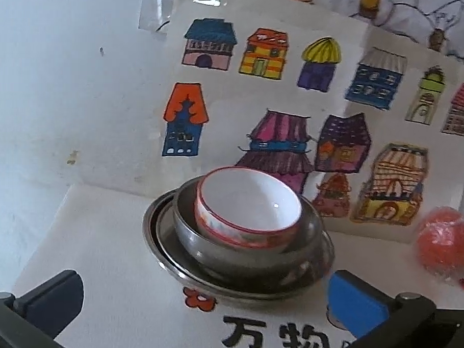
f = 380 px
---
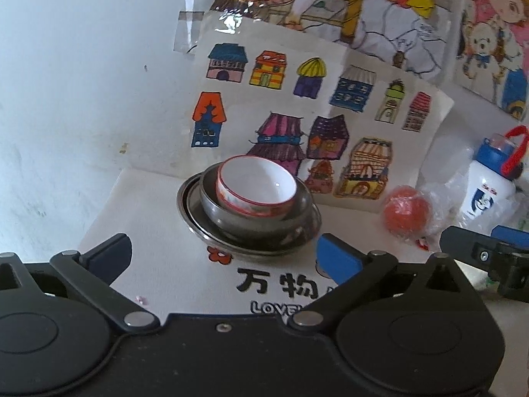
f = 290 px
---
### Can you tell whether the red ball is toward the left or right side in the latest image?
right

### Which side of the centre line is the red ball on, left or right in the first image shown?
right

